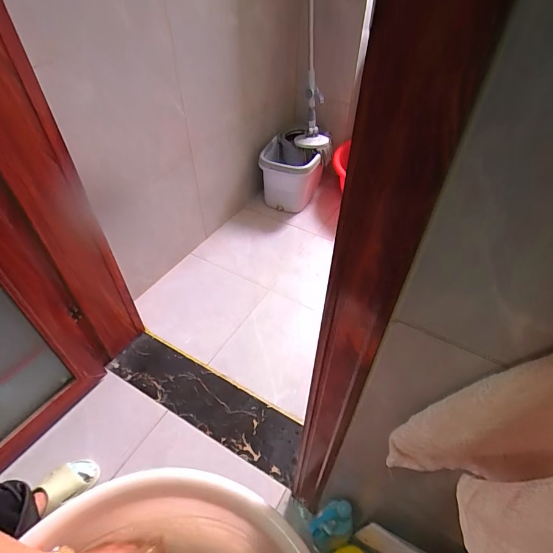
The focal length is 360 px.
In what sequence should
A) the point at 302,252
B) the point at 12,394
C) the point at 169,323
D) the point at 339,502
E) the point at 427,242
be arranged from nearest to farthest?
the point at 427,242
the point at 339,502
the point at 12,394
the point at 169,323
the point at 302,252

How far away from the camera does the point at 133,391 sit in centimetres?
106.2

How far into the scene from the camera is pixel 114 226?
4.262 ft

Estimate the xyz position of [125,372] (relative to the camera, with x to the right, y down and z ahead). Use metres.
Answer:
(-0.462, 0.292, 1.098)

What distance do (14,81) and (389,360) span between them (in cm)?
76.5

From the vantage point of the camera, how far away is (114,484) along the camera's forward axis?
0.395m

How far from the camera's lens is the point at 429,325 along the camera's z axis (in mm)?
304

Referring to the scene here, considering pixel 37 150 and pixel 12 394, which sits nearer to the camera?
pixel 37 150

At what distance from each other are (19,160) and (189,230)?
0.755 m

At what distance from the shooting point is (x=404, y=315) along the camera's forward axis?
0.310m

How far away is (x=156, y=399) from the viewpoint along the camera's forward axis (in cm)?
105.0

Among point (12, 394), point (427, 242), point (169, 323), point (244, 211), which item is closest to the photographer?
point (427, 242)

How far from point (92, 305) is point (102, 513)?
70.0 centimetres

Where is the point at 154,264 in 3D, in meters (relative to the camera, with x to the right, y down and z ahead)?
(-0.461, -0.045, 1.359)

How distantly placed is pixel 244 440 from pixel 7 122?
2.927 feet

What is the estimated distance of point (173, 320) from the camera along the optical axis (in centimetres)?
124.6

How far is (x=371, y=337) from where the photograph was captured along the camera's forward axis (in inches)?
13.88

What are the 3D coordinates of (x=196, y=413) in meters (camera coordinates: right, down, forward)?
(-0.228, 0.387, 1.020)

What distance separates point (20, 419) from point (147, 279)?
1.896 feet

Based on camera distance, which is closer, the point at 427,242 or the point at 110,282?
the point at 427,242

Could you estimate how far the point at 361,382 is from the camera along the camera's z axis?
41.3cm

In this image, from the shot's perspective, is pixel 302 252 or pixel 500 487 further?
pixel 302 252

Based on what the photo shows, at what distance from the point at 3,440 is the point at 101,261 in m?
0.508
